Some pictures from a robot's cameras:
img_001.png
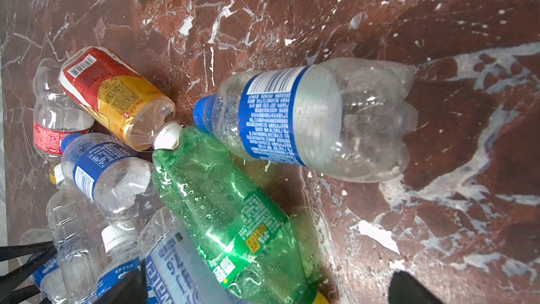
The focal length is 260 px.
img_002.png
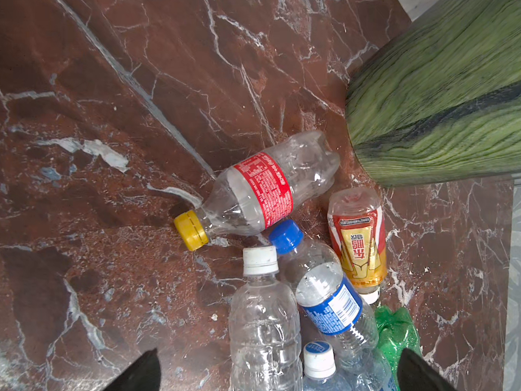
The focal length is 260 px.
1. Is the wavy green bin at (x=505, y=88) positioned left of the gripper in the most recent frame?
Nope
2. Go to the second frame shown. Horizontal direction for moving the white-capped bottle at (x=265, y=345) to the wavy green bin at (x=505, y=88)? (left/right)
right
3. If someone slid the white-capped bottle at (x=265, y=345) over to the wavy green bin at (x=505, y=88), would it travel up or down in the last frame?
up
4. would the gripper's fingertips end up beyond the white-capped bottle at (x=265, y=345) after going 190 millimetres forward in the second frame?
Yep
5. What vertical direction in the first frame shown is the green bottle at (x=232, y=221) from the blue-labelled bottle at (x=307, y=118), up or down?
down
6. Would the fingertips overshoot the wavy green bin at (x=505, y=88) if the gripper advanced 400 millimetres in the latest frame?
Yep
